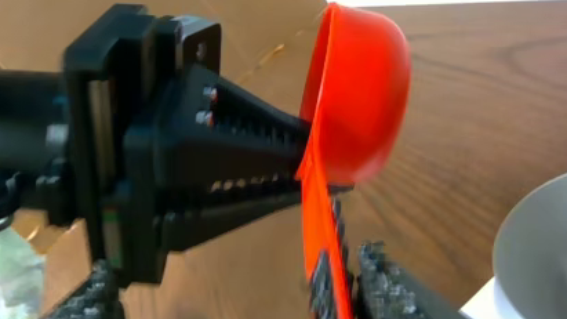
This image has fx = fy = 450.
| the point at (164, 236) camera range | 153 mm |
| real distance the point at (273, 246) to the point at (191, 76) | 365 mm |
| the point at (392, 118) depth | 137 mm |
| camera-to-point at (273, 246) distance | 511 mm |
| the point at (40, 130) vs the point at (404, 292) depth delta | 62 mm |
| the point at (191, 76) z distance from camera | 170 mm |
